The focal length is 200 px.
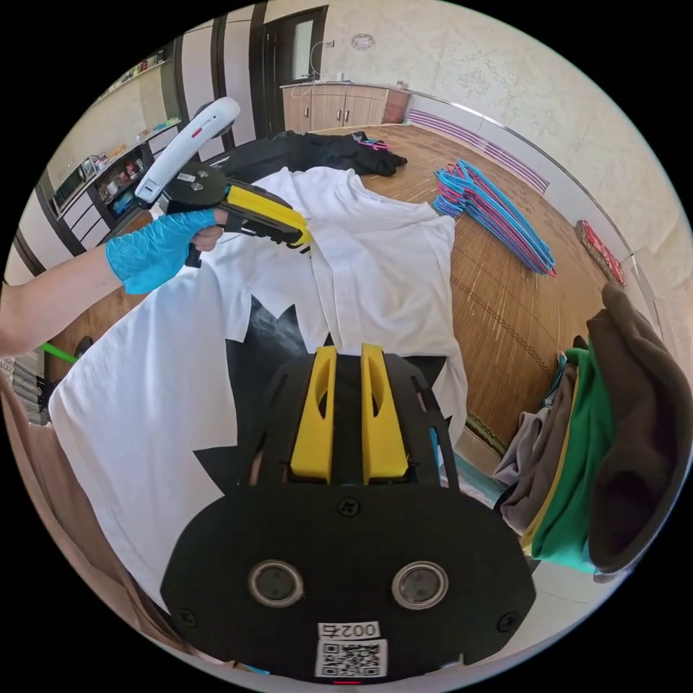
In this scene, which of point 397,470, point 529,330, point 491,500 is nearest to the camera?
point 397,470

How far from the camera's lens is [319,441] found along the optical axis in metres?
0.067

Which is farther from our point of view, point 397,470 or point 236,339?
point 236,339

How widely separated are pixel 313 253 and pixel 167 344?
222 millimetres

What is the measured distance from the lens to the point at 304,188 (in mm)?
325

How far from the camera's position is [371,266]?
0.862ft

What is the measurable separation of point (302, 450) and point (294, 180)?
481 millimetres

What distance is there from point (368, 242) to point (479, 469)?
13.67 inches

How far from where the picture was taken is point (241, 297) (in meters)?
0.229

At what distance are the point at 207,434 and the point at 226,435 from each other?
20 millimetres

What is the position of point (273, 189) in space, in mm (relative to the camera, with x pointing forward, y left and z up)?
(313, 151, 322)

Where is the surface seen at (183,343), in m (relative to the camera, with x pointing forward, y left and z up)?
(0.190, 0.192, 0.009)

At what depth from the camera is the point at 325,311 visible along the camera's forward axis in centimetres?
22.7

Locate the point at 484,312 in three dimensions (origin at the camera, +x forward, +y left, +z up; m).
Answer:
(0.272, -0.211, 0.060)

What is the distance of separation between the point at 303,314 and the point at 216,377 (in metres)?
0.119

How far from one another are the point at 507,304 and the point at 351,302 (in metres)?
0.285

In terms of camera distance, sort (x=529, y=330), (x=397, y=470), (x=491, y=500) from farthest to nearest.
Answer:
(x=529, y=330), (x=491, y=500), (x=397, y=470)

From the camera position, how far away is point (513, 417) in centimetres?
22.0

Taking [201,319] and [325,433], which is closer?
[325,433]

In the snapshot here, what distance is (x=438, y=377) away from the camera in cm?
21.0

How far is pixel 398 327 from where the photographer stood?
0.230 meters

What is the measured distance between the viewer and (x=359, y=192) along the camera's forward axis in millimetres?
337

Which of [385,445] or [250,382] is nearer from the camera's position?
[385,445]
